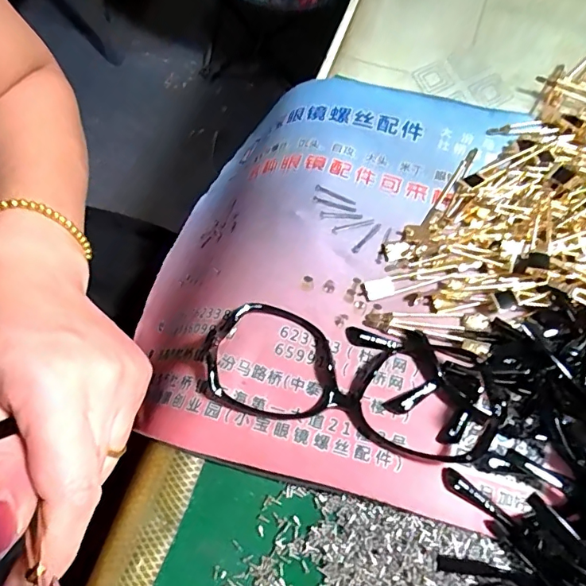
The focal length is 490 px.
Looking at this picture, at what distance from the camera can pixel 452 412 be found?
0.255 m

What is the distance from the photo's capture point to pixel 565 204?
0.911 feet

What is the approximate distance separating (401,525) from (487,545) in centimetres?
3.9

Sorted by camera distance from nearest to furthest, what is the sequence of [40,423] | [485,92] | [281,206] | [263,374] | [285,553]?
[40,423], [285,553], [263,374], [281,206], [485,92]

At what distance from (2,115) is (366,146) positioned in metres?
0.223

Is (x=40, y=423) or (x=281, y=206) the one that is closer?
(x=40, y=423)

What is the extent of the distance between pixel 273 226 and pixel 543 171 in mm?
162

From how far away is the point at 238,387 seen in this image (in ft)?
0.850

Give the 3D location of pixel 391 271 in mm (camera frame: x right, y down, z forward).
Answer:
(56, -12, 282)

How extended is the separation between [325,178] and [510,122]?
12.6 centimetres

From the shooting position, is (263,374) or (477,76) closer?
(263,374)

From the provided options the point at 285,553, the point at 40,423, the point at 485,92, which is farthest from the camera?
the point at 485,92

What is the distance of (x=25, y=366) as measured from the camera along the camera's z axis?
0.587 feet

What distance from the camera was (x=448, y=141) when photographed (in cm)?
31.0

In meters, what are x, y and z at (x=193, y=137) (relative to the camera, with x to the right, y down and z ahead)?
(-0.251, -0.394, 1.236)

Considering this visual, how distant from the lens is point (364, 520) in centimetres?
23.6

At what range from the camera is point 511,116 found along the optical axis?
12.36 inches

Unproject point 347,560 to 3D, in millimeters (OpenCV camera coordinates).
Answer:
(25, 123, 229)

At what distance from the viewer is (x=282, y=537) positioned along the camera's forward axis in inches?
9.30

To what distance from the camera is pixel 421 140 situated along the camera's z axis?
1.020 feet

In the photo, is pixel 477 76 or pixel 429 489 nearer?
pixel 429 489

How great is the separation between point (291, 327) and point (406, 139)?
0.144 metres

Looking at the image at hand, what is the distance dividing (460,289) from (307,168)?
0.383ft
